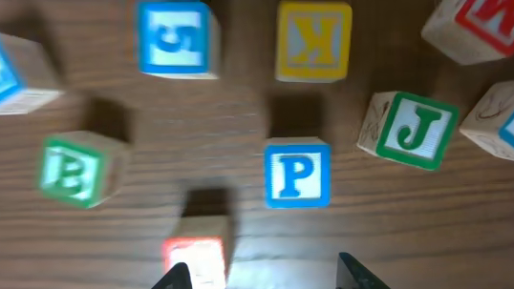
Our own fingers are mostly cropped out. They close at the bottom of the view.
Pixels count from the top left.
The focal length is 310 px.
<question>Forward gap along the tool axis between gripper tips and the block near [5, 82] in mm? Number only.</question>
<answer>74</answer>
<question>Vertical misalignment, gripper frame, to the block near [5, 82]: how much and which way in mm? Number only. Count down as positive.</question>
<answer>-49</answer>
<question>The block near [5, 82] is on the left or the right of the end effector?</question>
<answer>left</answer>
